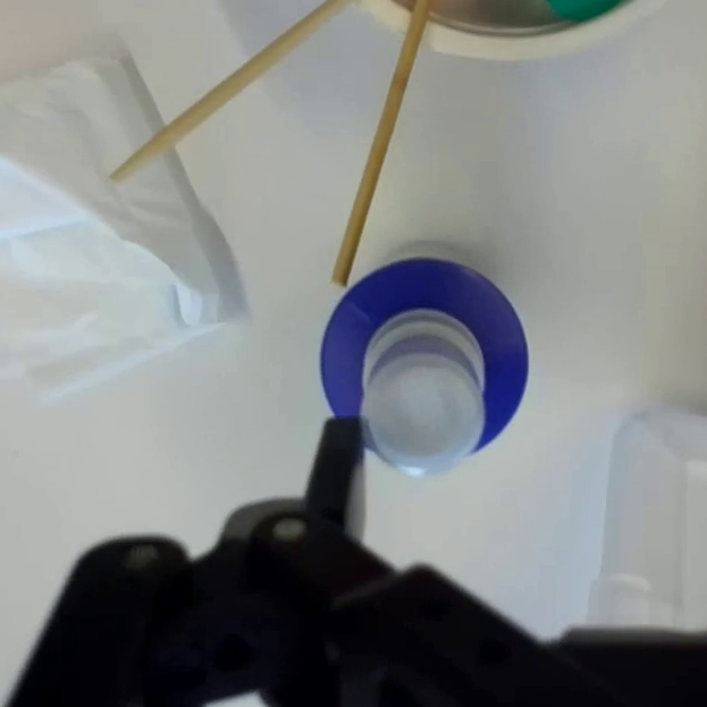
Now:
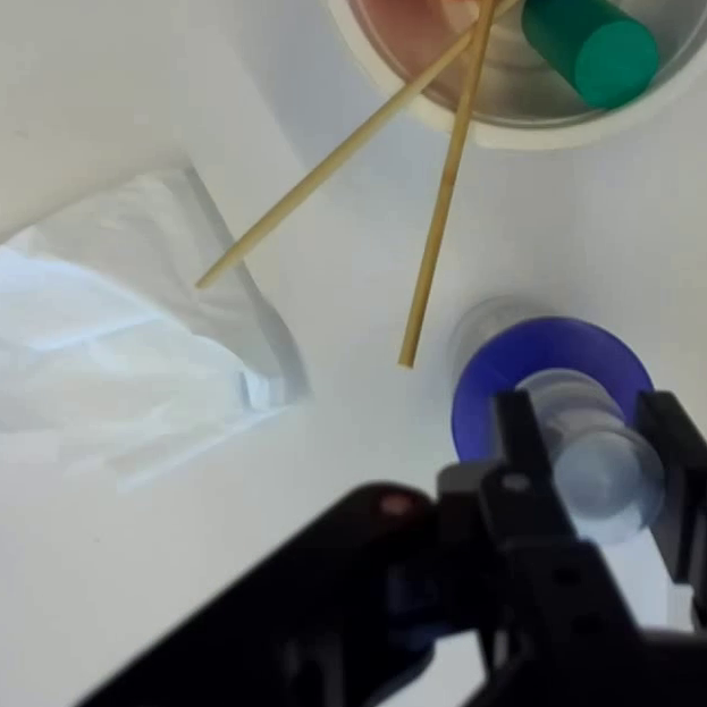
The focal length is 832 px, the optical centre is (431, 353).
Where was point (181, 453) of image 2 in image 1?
[107, 366]
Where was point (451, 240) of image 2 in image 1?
[404, 157]
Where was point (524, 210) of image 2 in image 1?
[485, 131]
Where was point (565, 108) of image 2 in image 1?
[533, 18]
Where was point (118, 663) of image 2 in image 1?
[36, 579]
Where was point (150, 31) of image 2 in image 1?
out of view
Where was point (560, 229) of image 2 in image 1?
[521, 154]
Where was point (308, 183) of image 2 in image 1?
[240, 75]
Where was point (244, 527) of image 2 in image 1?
[172, 447]
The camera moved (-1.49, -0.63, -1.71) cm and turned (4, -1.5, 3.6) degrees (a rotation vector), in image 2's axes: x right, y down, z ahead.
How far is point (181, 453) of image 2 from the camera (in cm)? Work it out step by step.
In image 1: (107, 366)
Lens distortion: small
With the camera's turn undone = (107, 366) rotated by (-4, 1.5, -3.6) degrees = (134, 443)
Disparity in x = 134 - 181 = -47 px
Pixels from centre = 134 - 431 = -297 px
Depth = (focal length × move right - pixels from centre × move ahead) / disparity = (832 × (-1.49) - (-297) × (-1.71)) / (-47) = (-1239.68 - 507.87) / (-47) = -1747.55 / (-47) = 37.2 cm
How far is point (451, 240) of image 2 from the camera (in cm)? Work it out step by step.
In image 1: (404, 157)
Lens distortion: small
With the camera's turn undone = (404, 157) rotated by (-4, 1.5, -3.6) degrees = (416, 219)
Disparity in x = 416 - 451 = -35 px
Pixels from centre = 416 - 431 = -15 px
Depth = (focal length × move right - pixels from centre × move ahead) / disparity = (832 × (-1.49) - (-15) × (-1.71)) / (-35) = (-1239.68 - 25.65) / (-35) = -1265.33 / (-35) = 36.2 cm
